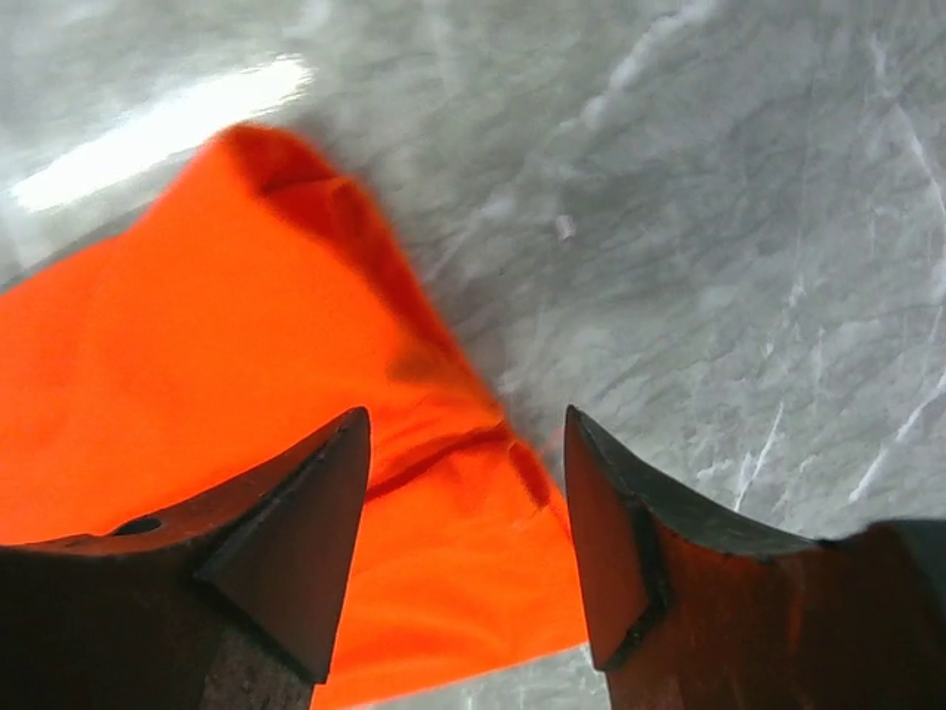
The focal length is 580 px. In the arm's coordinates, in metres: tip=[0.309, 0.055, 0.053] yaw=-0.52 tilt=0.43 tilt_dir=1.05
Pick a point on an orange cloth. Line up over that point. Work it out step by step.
Orange cloth: at (175, 354)
Where the gripper would land: (468, 360)
Error right in the picture ≈ -0.086 m
Error up in the picture ≈ 0.007 m
Picture right, in the arm's axes = (cos(yaw), sin(yaw)) = (cos(-0.52), sin(-0.52)) = (0.868, -0.497)
Picture up, in the arm's axes = (-sin(yaw), cos(yaw)) = (0.497, 0.868)
Move = error right × picture right + error up × picture up = -0.086 × (0.868, -0.497) + 0.007 × (0.497, 0.868) = (-0.071, 0.049) m
Target = tip + move = (0.309, 0.055) + (-0.071, 0.049) = (0.238, 0.104) m
Length of the move = √((-0.071)² + 0.049²) = 0.086 m
Lined up already (within 0.02 m)? 0.086 ≥ 0.02, so no
